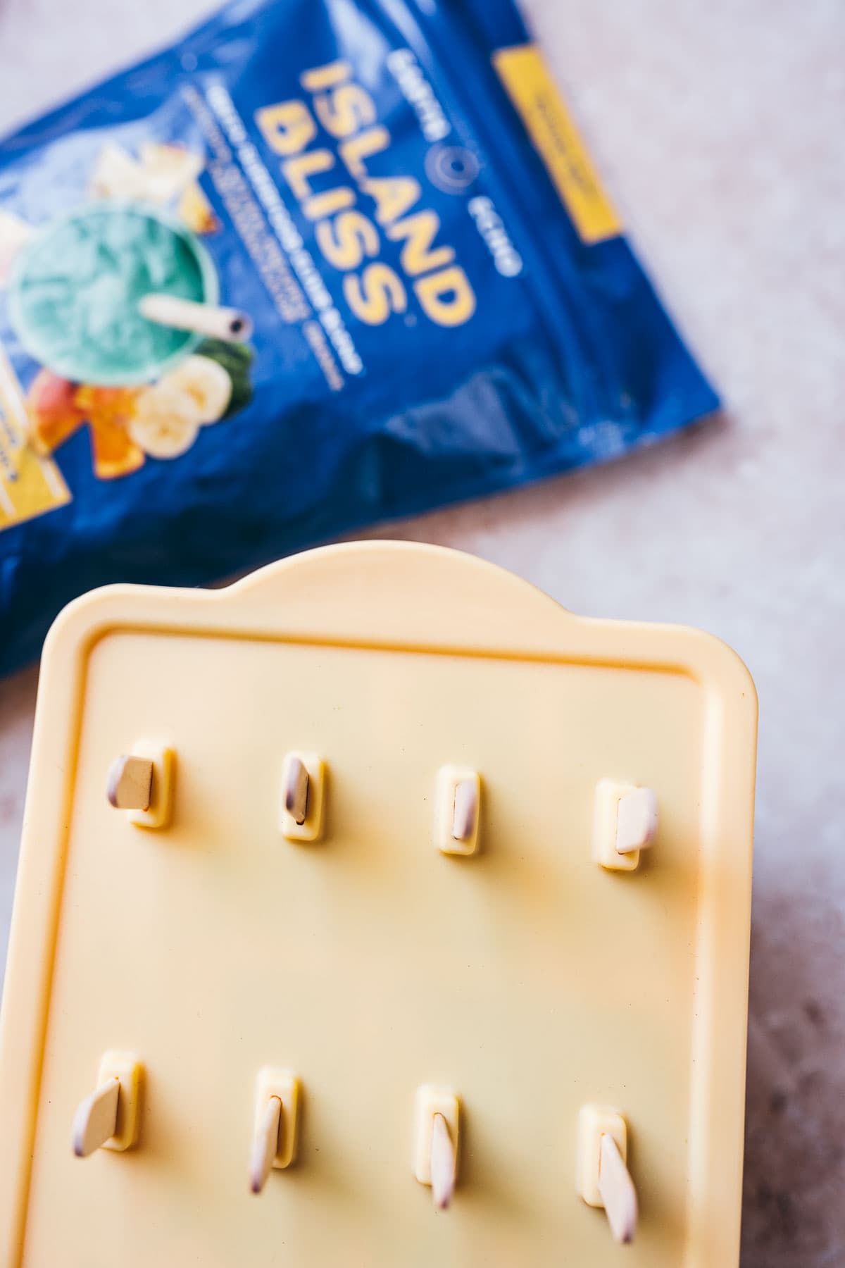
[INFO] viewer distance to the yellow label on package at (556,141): 32 cm
